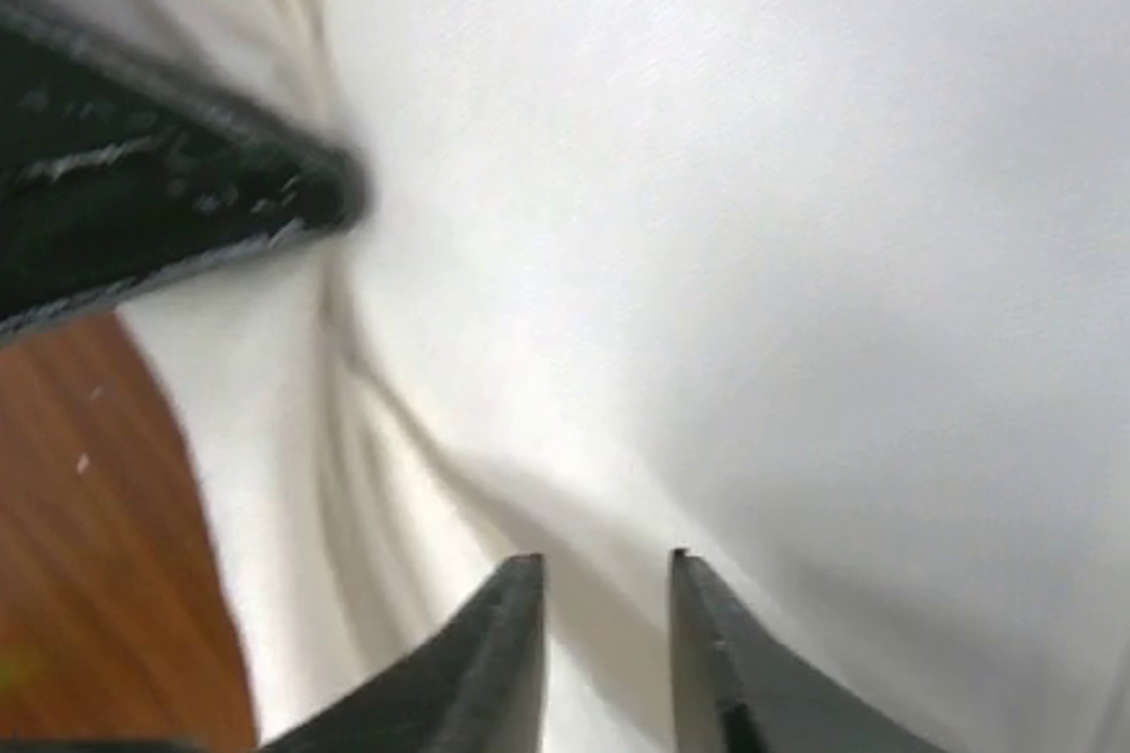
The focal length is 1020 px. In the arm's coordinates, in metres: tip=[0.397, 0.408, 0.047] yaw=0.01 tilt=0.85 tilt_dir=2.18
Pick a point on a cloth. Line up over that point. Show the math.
Cloth: at (893, 218)
Where the gripper would land: (704, 525)
Offset right in the picture ≈ 0.032 m
Offset up in the picture ≈ 0.051 m
Picture right, in the arm's axes = (cos(yaw), sin(yaw)) = (cos(0.01), sin(0.01)) = (1.000, 0.010)
Picture up, in the arm's axes = (-sin(yaw), cos(yaw)) = (-0.010, 1.000)
Move = offset right · picture right + offset up · picture up = 0.032 · (1.000, 0.010) + 0.051 · (-0.010, 1.000) = (0.031, 0.051) m
Target = tip + move = (0.397, 0.408) + (0.031, 0.051) = (0.428, 0.459) m
Length of the move = √(0.031² + 0.051²) = 0.060 m
Lined up already (within 0.02 m)? 0.060 ≥ 0.02, so no
